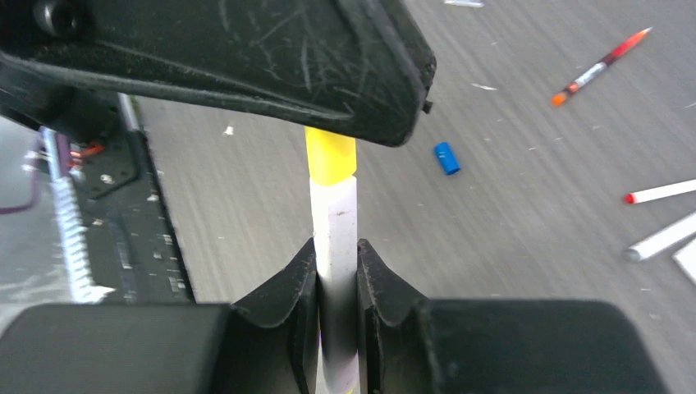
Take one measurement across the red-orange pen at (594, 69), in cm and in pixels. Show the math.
Actual span ~ 12.5 cm
Edges: (553, 103), (648, 28)
Span in pixels = sqrt((648 - 553)**2 + (103 - 28)**2) = 121 px
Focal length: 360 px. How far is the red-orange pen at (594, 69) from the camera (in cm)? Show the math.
Depth = focal length * actual span / span in pixels = 360 * 12.5 / 121 = 37.2 cm
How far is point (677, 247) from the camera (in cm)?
30.0
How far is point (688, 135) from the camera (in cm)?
32.4
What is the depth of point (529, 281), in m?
0.315
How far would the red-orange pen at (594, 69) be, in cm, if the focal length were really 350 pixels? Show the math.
Depth = focal length * actual span / span in pixels = 350 * 12.5 / 121 = 36.2 cm
